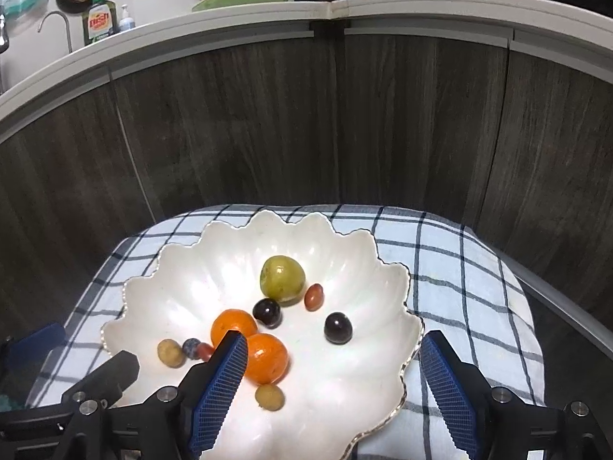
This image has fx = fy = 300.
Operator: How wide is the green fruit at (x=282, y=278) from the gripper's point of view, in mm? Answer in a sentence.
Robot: The physical width of the green fruit at (x=282, y=278) comes out to 45 millimetres.
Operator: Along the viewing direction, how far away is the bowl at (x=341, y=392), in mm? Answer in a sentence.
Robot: The distance from the camera to the bowl at (x=341, y=392) is 231 millimetres.
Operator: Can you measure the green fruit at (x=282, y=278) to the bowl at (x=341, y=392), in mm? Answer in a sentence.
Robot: The actual distance between the green fruit at (x=282, y=278) and the bowl at (x=341, y=392) is close to 122 millimetres.
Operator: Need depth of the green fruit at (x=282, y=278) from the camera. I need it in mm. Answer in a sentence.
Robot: The distance from the camera to the green fruit at (x=282, y=278) is 288 millimetres.
